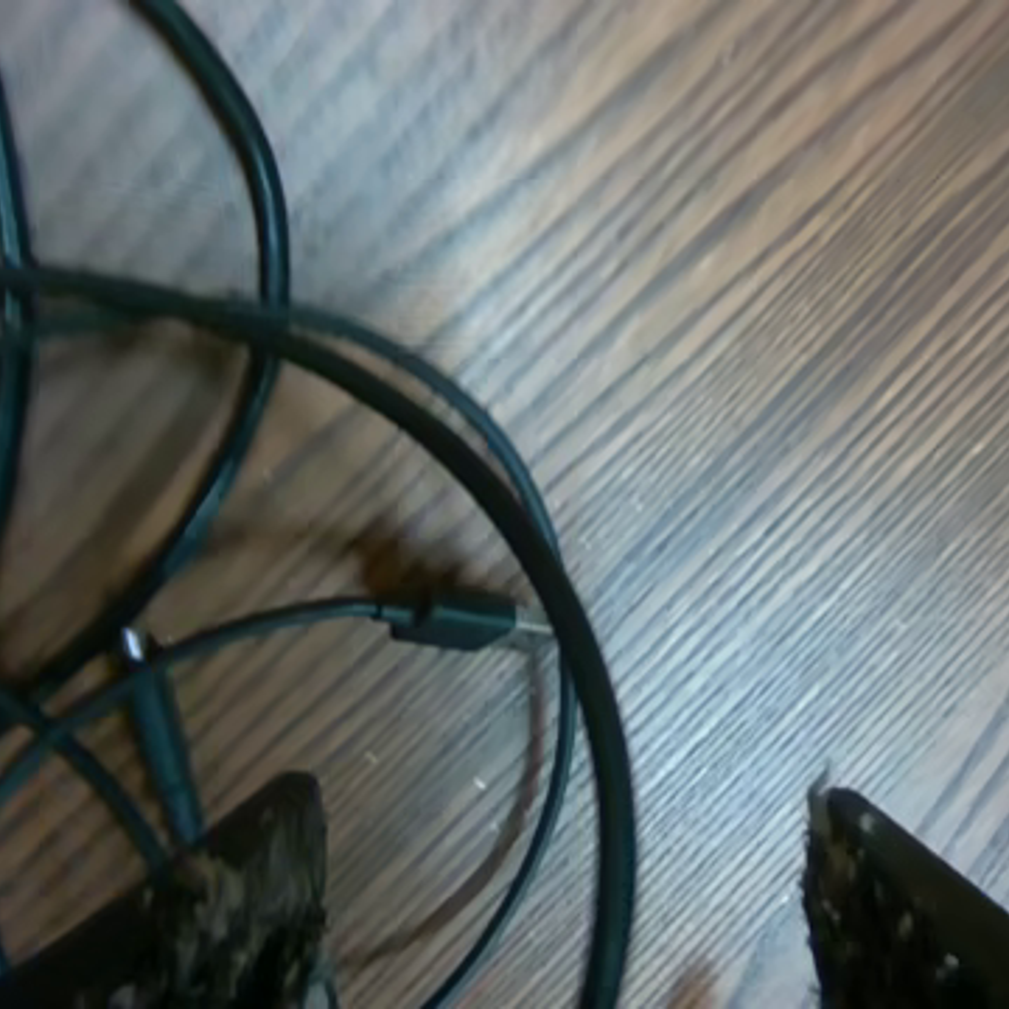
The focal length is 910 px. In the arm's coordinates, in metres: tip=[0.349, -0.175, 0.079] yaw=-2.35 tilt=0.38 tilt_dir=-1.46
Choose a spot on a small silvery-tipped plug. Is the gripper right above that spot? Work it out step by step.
Small silvery-tipped plug: pixel (480, 623)
Where the gripper would land: (473, 616)
Error right in the image ≈ 0.001 m
Error up in the image ≈ -0.002 m
Image right, in the arm's axes = (cos(yaw), sin(yaw)) = (cos(-2.35), sin(-2.35)) = (-0.703, -0.711)
Image up, in the arm's axes = (-sin(yaw), cos(yaw)) = (0.711, -0.703)
Move = error right × image right + error up × image up = 0.001 × (-0.703, -0.711) + (-0.002) × (0.711, -0.703) = (-0.002, 0.001) m
Goal = tip + move = (0.349, -0.175) + (-0.002, 0.001) = (0.347, -0.174) m
Distance to move = √((-0.002)² + 0.001²) = 0.002 m
Lined up (within 0.02 m)? 0.002 < 0.02, so yes
